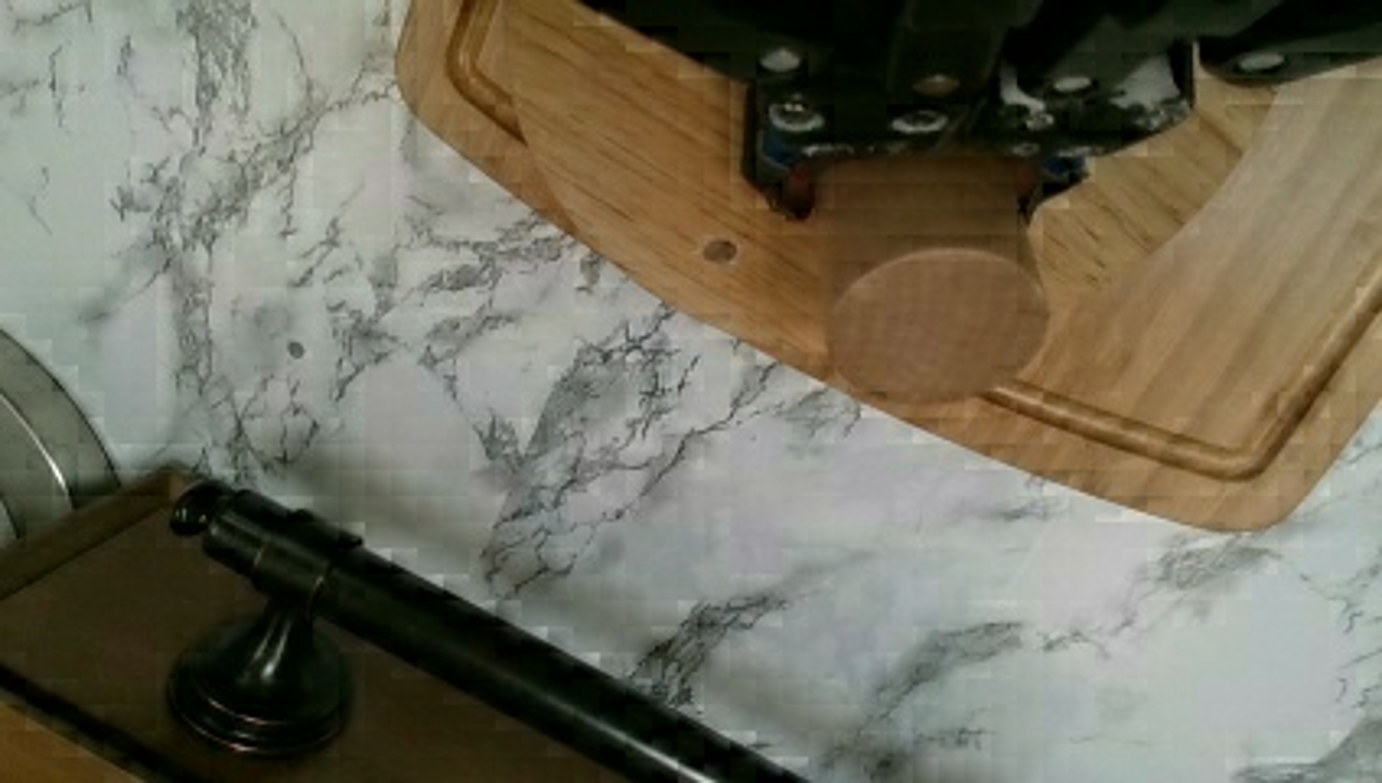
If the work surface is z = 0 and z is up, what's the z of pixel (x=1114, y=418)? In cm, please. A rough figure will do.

Around 2 centimetres.

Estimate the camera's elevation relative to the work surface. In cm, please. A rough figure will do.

Around 31 centimetres.

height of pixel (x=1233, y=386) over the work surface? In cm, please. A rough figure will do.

Around 2 centimetres.

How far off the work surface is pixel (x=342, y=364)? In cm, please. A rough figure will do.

Around 0 centimetres.

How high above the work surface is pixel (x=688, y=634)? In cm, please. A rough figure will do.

Around 0 centimetres.

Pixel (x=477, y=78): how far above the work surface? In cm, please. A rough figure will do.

Around 2 centimetres.

